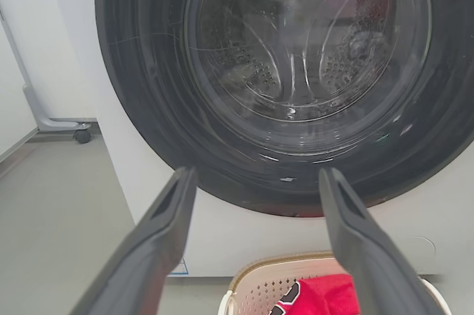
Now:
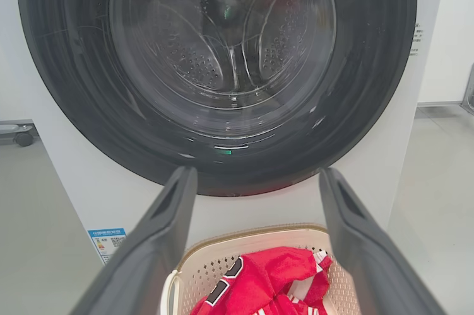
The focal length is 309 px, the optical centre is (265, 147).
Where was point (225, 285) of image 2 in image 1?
[280, 311]
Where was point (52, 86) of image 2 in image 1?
[122, 94]
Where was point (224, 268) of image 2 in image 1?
[278, 290]
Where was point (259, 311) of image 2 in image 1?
out of view
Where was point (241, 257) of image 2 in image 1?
[298, 281]
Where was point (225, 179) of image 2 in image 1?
[288, 198]
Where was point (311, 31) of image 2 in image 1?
[397, 42]
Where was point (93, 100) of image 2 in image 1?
[160, 109]
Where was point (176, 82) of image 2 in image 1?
[243, 93]
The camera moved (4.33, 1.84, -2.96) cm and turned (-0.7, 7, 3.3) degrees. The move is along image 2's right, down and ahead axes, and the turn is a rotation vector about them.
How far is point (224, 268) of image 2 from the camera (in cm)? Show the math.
In image 1: (278, 290)
Lens distortion: small
With the camera's turn undone = (278, 290) rotated by (0.7, -7, -3.3) degrees = (248, 286)
Shift in x = 248 - 224 = 24 px
Pixels from centre = 248 - 265 = -17 px
Depth = (focal length * move right - pixels from centre * move ahead) / shift = (309 * 4.33 - (-17) * (-2.96)) / 24 = (1337.97 - 50.32) / 24 = 1287.65 / 24 = 53.7 cm
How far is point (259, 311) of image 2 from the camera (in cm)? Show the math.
In image 1: out of view, so can't triangulate
Estimated depth: about 46.6 cm
